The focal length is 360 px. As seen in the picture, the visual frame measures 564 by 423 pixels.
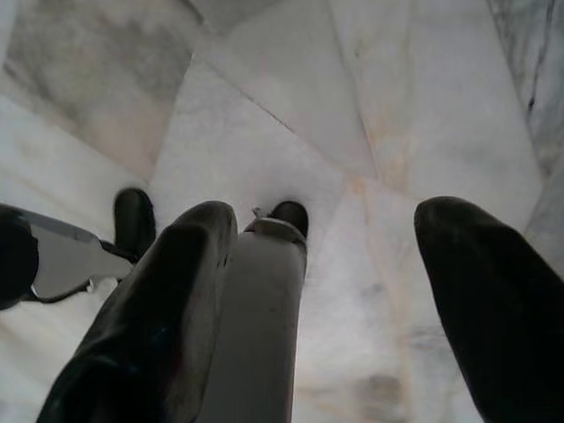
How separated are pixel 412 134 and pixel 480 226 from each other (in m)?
0.559

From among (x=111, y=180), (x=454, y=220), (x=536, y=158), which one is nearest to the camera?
(x=454, y=220)

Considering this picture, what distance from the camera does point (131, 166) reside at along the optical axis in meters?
0.644

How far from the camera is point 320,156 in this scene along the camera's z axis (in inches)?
24.05

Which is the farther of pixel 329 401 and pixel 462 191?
pixel 329 401

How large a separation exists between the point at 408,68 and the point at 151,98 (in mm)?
432

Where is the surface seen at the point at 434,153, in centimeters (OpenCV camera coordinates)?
(24.9, -9.4, 59.2)

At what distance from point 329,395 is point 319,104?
20.48 inches

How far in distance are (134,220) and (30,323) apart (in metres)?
0.324

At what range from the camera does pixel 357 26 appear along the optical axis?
58.1cm

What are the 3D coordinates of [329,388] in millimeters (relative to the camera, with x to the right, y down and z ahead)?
(87, 324, 668)

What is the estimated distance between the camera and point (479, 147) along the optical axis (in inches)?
23.04

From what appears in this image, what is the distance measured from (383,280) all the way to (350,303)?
0.071 meters

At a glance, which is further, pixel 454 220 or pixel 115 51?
pixel 115 51

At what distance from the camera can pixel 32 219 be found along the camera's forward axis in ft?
1.183

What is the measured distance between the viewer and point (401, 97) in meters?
0.587

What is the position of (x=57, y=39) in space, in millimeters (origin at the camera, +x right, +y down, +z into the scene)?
(-387, -297, 626)

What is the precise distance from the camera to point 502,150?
0.583m

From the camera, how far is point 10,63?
64.0 centimetres

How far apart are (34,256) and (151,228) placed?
0.931 ft

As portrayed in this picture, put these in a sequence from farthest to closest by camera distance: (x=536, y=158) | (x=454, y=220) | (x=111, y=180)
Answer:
1. (x=111, y=180)
2. (x=536, y=158)
3. (x=454, y=220)

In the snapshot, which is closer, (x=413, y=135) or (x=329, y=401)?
(x=413, y=135)

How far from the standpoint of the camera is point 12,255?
1.085 ft
